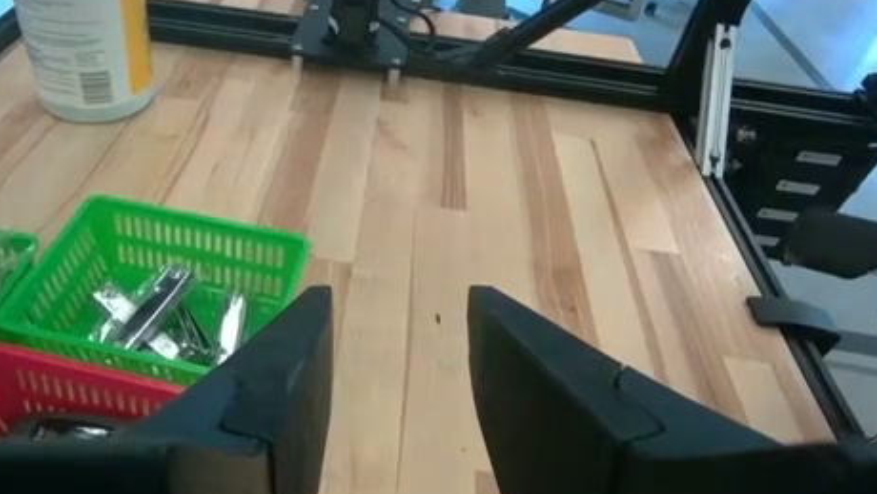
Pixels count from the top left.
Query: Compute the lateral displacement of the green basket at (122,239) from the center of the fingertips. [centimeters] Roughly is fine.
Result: left by 17cm
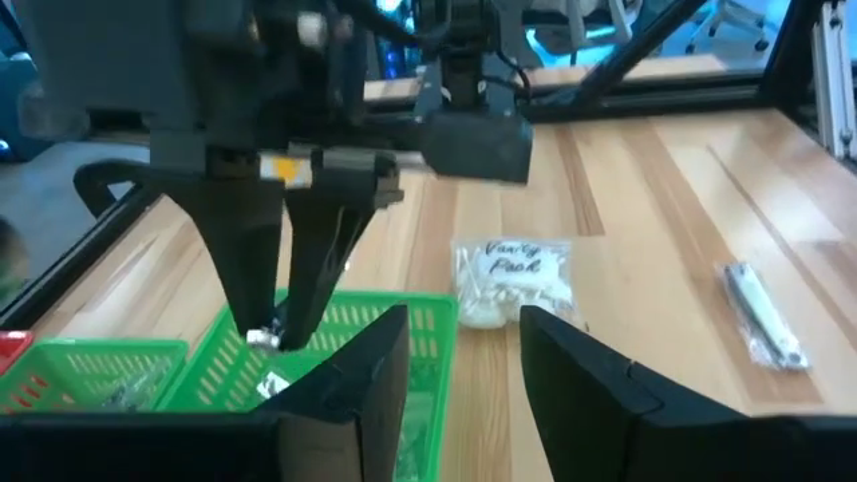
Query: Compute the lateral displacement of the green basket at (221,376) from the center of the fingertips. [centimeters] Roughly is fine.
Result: left by 14cm
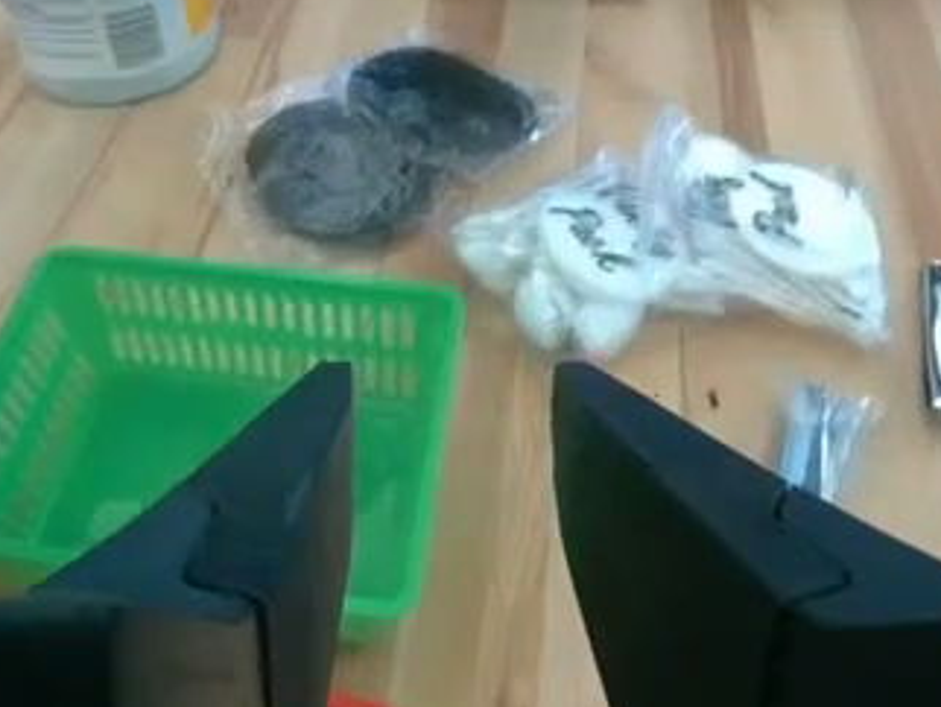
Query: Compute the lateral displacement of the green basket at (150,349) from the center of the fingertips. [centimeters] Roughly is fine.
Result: left by 10cm
